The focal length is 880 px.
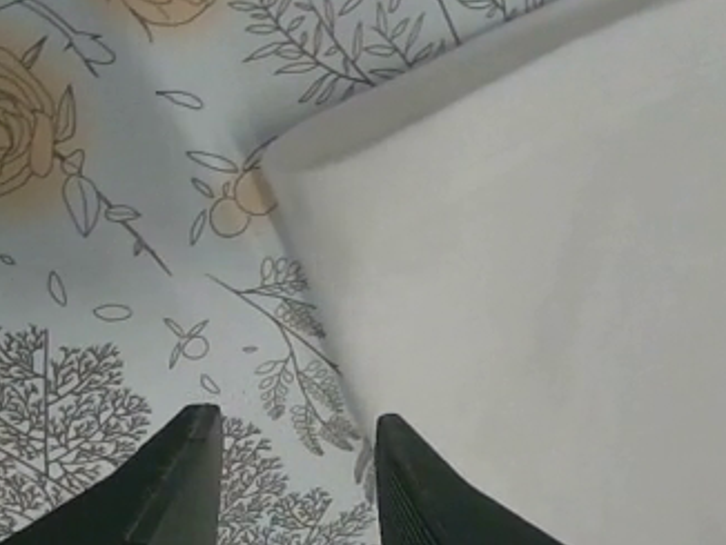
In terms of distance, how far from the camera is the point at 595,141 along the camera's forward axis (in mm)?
196

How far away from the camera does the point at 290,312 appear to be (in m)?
0.19

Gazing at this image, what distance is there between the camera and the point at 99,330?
0.562ft

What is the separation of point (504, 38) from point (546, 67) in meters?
0.01

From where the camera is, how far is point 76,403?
0.582 ft

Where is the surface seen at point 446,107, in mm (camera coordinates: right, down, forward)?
(16, -32, 176)

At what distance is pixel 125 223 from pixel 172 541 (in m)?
0.08

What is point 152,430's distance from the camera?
18.8 cm

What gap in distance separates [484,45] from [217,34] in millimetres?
53

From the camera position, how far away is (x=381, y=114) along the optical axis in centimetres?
17.0

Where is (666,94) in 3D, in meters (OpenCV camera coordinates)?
(0.066, -0.039, 0.197)

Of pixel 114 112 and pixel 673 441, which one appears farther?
pixel 673 441

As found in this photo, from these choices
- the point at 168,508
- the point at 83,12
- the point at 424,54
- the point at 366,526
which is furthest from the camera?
the point at 366,526

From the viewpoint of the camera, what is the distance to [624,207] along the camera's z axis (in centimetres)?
20.9

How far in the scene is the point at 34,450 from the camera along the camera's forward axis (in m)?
0.18

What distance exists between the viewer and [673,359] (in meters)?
0.24

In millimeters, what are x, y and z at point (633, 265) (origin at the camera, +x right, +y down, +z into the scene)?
(66, -1, 220)

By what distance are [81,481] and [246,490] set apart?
40 mm

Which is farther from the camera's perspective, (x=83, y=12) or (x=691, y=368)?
(x=691, y=368)

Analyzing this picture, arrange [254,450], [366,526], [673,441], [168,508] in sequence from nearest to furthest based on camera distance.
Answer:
[168,508], [254,450], [366,526], [673,441]

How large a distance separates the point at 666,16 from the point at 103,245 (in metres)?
0.12

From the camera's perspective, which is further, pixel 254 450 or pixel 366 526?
pixel 366 526
